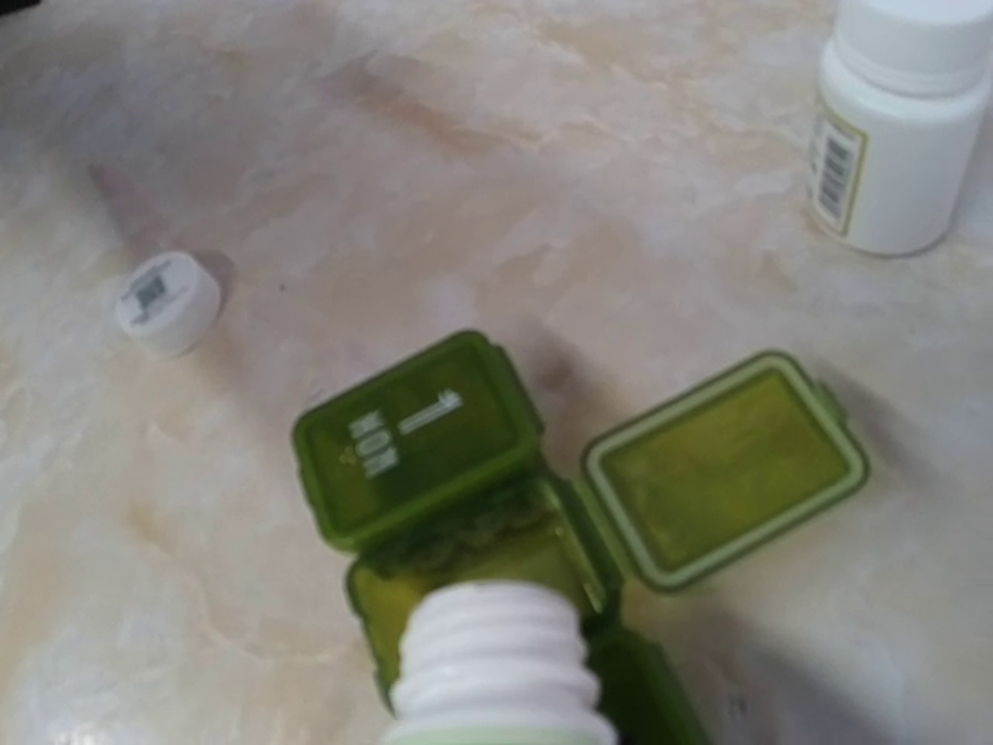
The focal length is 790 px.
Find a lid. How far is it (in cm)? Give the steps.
Location: (750, 453)
Edge pixels: (616, 526), (835, 406)
Apparent size = sqrt((835 - 616)^2 + (526 - 406)^2) = 250 px
Real size: about 4.0 cm
Depth = focal length * real size / apparent size = 790 * 4.0 / 250 = 12.6 cm
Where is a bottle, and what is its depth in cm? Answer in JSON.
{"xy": [905, 62], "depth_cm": 12.2}
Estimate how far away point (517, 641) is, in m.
0.087
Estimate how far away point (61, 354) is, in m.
0.204
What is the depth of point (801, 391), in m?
0.124
